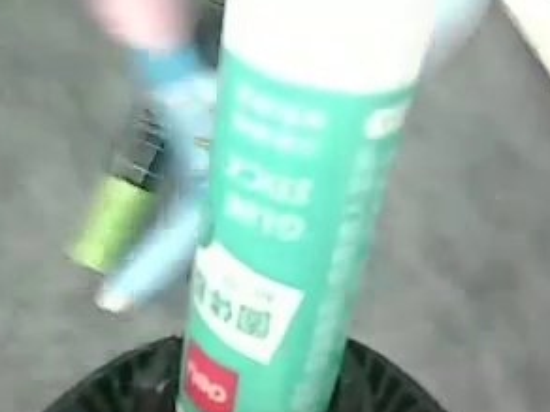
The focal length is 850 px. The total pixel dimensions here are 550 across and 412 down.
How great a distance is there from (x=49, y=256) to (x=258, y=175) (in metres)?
0.15

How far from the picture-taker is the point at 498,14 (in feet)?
0.76

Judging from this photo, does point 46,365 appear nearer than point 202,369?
No

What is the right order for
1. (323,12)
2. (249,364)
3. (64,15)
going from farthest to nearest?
1. (64,15)
2. (249,364)
3. (323,12)

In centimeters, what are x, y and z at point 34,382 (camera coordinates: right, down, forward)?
(-6.6, 4.9, 23.5)

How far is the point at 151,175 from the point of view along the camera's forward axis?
0.748 feet

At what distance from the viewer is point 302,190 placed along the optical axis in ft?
0.31

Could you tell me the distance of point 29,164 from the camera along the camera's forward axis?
0.23 meters

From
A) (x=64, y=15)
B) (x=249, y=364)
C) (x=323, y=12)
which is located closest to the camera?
(x=323, y=12)

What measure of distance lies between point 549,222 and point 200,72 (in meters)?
0.11

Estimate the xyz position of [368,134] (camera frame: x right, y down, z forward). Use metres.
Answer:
(0.010, -0.008, 0.093)

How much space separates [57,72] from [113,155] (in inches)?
1.00

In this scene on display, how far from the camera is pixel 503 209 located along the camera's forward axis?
0.790 feet

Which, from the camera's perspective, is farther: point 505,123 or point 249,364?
point 505,123

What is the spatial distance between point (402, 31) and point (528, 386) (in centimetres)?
18.7

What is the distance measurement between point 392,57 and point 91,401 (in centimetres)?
5.8

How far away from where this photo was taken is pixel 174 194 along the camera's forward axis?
23.1 centimetres

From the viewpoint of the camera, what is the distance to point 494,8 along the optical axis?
23.2 cm

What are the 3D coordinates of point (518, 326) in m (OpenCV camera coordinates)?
(0.072, 0.035, 0.246)

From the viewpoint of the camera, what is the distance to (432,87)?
0.23 metres

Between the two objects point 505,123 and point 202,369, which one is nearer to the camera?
point 202,369

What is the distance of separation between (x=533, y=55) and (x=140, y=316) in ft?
0.43

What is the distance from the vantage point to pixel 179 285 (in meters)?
0.23
